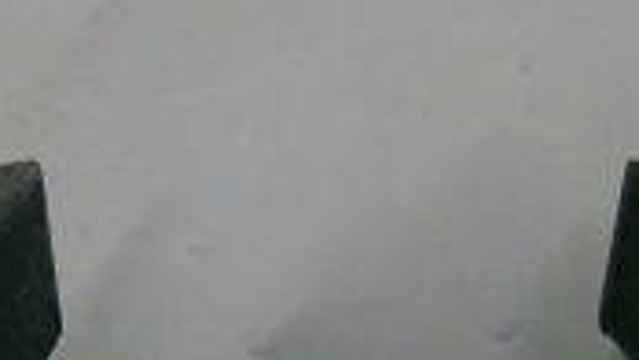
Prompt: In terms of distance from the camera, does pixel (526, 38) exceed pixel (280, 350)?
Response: yes

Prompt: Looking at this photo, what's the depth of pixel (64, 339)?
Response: 123 mm

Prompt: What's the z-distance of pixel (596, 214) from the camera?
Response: 117 mm

